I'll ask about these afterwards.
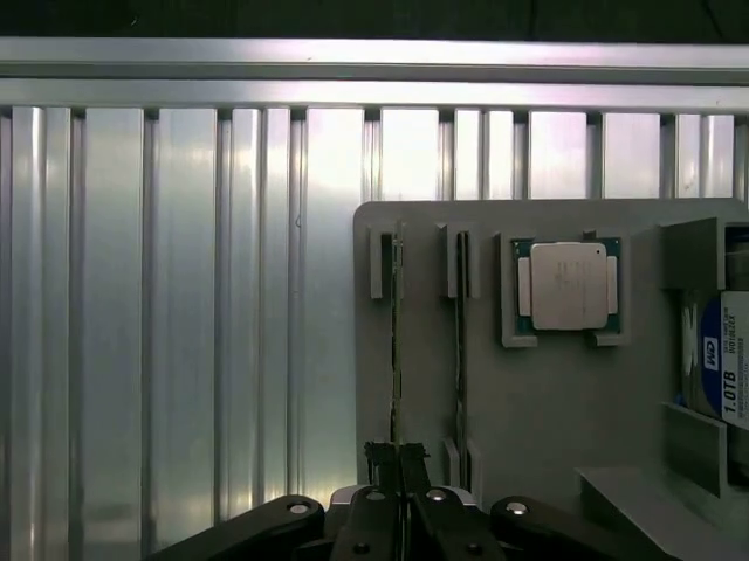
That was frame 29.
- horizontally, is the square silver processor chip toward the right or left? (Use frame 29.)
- Right.
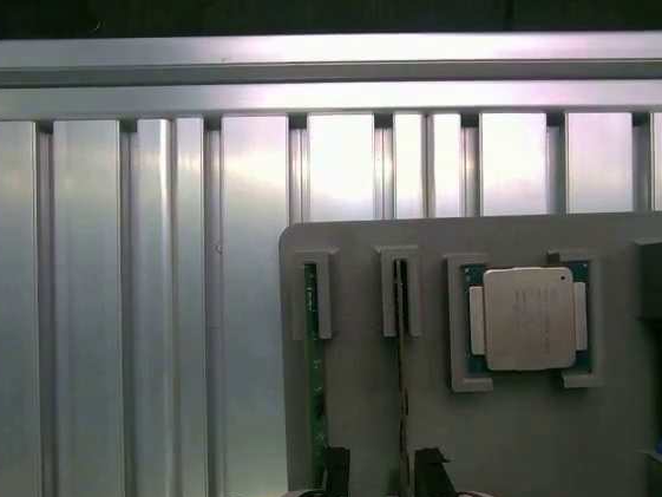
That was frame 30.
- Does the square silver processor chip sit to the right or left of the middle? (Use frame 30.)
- Right.
